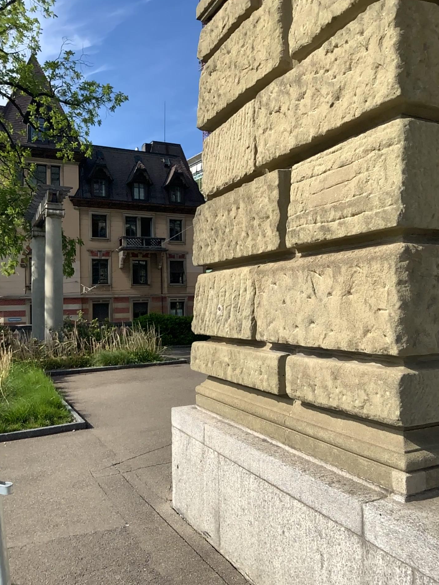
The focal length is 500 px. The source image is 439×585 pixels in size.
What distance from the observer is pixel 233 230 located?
10.3 feet

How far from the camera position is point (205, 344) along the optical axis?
11.4ft

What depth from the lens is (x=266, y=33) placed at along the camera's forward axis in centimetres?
279

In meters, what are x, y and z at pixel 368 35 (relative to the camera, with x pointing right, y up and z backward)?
(0.63, 1.09, -2.09)

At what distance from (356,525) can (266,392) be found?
99cm

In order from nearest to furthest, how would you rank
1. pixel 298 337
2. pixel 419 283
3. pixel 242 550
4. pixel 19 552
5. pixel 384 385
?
pixel 419 283 → pixel 384 385 → pixel 298 337 → pixel 242 550 → pixel 19 552

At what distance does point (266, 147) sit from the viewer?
9.20 ft

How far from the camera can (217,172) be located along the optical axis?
11.2ft

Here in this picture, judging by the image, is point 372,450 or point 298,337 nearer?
point 372,450

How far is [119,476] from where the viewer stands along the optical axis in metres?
4.36

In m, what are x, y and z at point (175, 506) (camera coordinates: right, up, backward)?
(-0.32, -1.54, -3.58)

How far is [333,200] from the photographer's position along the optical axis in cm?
230

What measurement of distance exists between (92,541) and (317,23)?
130 inches

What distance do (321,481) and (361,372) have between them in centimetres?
53

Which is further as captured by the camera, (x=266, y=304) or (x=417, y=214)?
(x=266, y=304)

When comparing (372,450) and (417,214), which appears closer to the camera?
(417,214)

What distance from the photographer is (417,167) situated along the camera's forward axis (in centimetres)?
196

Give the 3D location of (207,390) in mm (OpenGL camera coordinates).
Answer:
(-80, -681, -3453)

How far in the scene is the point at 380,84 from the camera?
2040mm

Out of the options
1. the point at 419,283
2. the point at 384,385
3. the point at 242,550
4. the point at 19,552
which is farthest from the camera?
the point at 19,552

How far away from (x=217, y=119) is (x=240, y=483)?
2436 mm

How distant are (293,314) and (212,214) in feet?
3.82

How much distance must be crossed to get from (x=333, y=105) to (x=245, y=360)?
59.2 inches
